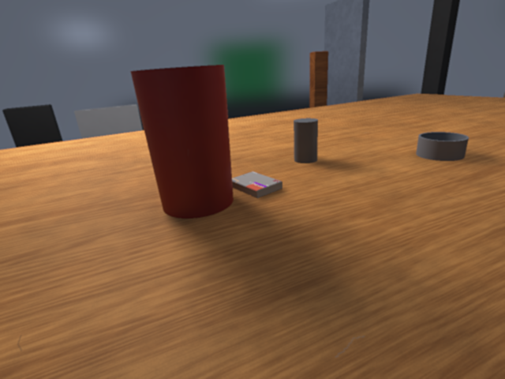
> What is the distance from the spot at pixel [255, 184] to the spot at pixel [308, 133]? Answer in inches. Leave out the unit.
5.0
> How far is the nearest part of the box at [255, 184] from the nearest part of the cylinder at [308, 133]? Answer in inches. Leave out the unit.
3.4
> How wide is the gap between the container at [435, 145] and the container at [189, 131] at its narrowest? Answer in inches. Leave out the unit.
11.0
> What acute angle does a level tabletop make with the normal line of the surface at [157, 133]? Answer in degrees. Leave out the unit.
2
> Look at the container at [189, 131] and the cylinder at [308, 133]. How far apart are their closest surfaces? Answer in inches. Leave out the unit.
5.3
